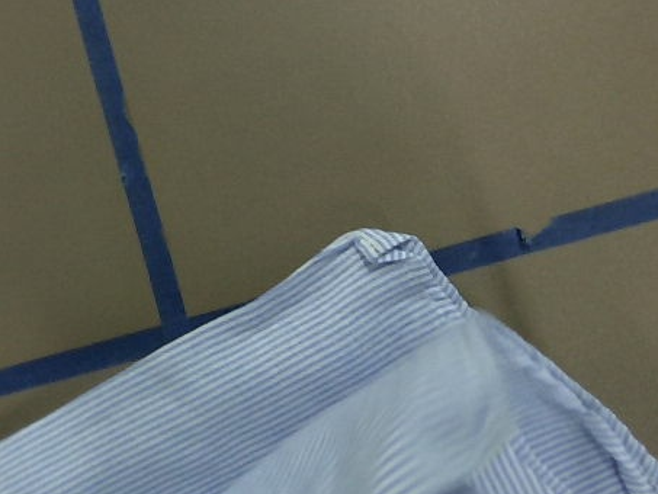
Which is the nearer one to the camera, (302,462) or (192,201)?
(302,462)

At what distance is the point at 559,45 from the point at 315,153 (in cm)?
9.1

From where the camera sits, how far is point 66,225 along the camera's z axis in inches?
9.54

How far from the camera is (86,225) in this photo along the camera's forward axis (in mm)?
242

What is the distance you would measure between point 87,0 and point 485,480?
21.4 centimetres

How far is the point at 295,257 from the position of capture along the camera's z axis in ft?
0.781

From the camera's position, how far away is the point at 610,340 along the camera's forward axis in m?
0.232

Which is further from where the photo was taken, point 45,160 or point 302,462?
point 45,160

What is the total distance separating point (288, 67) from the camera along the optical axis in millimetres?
239

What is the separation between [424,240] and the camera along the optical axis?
23.6 centimetres

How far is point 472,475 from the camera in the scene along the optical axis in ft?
0.654

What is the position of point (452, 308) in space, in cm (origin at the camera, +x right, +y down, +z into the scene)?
(4.0, 2.0, 22.6)

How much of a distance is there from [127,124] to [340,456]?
5.44 inches

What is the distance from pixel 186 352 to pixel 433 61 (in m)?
0.132

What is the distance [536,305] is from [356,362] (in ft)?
0.210

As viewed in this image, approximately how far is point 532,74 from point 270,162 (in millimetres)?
95

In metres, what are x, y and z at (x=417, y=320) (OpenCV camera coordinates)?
(0.029, 0.024, 0.226)

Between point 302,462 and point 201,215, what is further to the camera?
point 201,215

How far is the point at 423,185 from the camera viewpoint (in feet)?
0.774

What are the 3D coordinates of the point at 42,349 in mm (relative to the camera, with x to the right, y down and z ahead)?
(-105, 38, 242)

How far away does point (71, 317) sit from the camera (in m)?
0.242
